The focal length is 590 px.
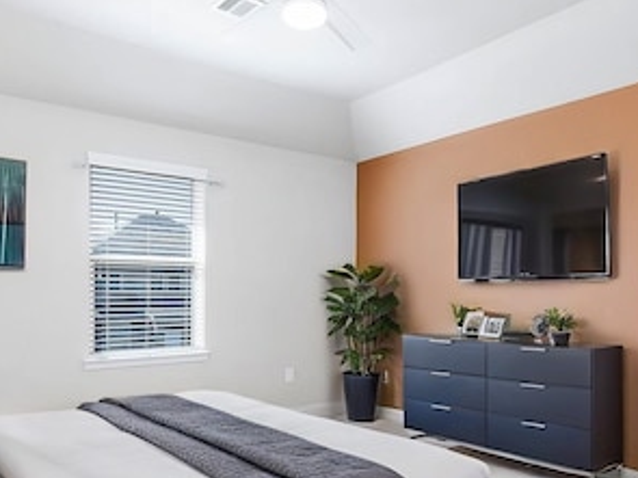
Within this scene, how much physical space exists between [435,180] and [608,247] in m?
1.72

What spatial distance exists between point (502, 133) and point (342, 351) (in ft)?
8.18

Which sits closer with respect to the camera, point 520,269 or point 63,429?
point 63,429

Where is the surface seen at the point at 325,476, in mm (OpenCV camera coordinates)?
(24, 822, 1957)

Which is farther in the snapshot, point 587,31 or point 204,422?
point 587,31

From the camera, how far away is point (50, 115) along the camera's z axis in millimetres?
4211

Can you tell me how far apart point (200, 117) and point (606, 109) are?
9.79ft

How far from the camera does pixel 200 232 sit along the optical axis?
16.2 ft

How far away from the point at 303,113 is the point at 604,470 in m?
3.61

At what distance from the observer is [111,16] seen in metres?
3.69

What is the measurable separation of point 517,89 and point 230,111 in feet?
7.29

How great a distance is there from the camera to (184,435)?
2566 millimetres

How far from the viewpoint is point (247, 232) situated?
5.18 m

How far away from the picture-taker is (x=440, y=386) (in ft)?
14.3

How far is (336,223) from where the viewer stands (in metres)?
5.83

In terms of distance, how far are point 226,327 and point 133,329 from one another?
77 cm

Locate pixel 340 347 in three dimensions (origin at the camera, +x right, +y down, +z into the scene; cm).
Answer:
(22, 108, 572)

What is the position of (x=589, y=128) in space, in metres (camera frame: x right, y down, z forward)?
(1.86, -0.74, 4.09)

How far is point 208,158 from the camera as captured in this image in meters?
4.98

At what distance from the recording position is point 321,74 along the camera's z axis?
4.74 metres

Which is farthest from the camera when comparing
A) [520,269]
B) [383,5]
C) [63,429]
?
[520,269]

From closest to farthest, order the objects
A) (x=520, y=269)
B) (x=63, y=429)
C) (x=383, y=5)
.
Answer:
(x=63, y=429)
(x=383, y=5)
(x=520, y=269)

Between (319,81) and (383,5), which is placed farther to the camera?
(319,81)
